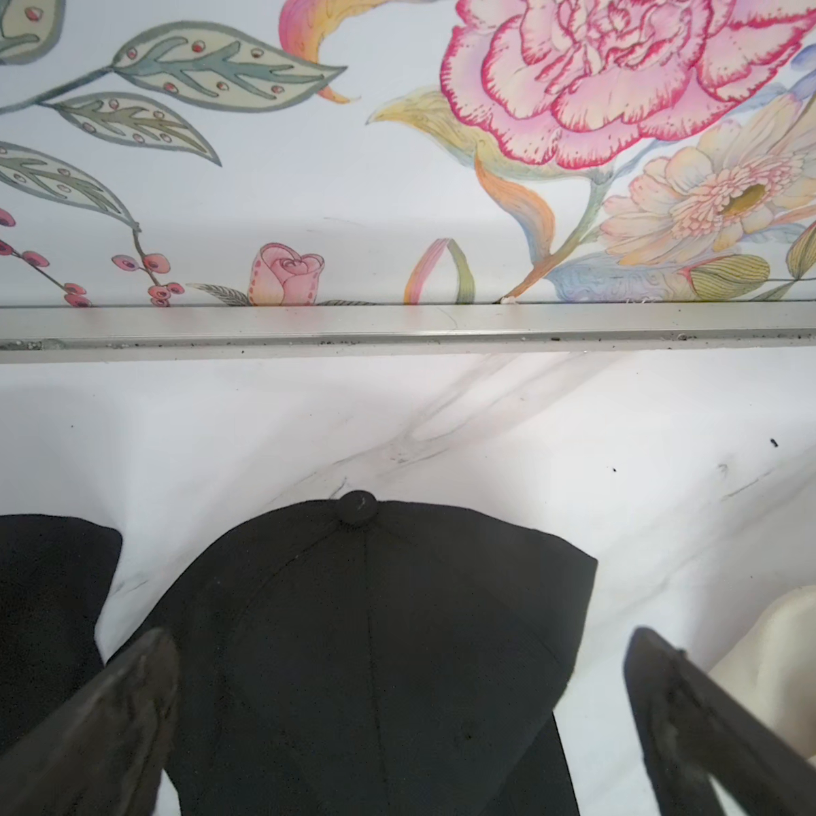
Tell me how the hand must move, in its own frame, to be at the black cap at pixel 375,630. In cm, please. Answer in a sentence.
In the gripper frame, the offset from the fingertips to the black cap at pixel 375,630 is 1 cm left, 5 cm down and 4 cm forward.
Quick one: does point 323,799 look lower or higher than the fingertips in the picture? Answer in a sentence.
In the picture, point 323,799 appears lower than the fingertips.
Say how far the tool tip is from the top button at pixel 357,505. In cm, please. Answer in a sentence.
The distance separating the top button at pixel 357,505 from the fingertips is 8 cm.
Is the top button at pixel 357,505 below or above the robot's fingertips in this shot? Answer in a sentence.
In the shot, the top button at pixel 357,505 is above the robot's fingertips.
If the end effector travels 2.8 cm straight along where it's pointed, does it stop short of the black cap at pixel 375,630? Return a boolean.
True
